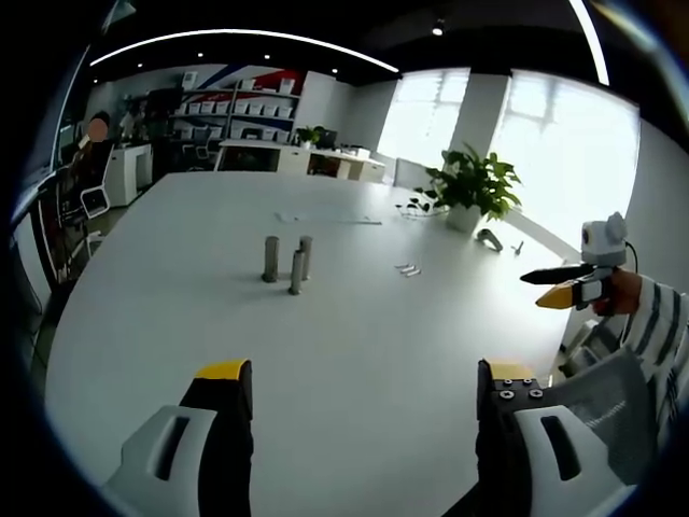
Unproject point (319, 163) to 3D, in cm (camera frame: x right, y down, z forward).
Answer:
(-70.3, -169.7, 356.0)

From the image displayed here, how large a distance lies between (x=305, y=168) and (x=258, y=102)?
280.1 centimetres

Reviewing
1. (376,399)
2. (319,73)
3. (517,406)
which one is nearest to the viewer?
(517,406)

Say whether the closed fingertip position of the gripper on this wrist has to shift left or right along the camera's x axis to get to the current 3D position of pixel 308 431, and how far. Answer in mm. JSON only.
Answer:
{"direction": "left", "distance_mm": 49}

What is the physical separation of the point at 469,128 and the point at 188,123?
5221 millimetres

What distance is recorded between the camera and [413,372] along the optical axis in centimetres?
23.9

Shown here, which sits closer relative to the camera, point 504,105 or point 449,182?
point 449,182

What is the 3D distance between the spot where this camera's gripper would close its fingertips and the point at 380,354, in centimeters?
14.6

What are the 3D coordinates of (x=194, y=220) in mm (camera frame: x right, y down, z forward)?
(-372, -96, 404)

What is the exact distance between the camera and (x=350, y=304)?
1.049 ft

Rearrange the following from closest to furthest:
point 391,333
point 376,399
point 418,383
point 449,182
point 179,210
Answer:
point 376,399
point 418,383
point 391,333
point 179,210
point 449,182

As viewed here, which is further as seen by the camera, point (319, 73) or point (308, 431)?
point (319, 73)

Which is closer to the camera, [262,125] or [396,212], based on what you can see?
[396,212]

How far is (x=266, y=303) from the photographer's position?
0.275 meters

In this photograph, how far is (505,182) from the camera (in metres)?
0.720

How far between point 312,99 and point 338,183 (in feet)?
15.282

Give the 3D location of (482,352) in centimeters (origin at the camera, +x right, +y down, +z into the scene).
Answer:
(18.3, 13.4, 28.8)

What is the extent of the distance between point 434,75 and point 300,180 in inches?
140.95

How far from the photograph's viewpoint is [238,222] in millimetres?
445

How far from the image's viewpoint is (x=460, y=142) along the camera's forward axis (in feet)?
8.024

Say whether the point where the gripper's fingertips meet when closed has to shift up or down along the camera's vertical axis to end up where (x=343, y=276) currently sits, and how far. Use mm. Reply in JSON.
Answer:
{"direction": "up", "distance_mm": 37}

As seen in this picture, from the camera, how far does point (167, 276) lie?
0.246 m

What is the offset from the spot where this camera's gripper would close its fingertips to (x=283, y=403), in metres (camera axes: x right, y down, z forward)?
(-0.074, 0.069, 0.055)

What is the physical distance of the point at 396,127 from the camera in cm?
357.2

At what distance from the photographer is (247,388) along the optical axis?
0.275ft

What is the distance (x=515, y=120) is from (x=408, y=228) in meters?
2.504

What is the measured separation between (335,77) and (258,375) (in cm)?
593.7
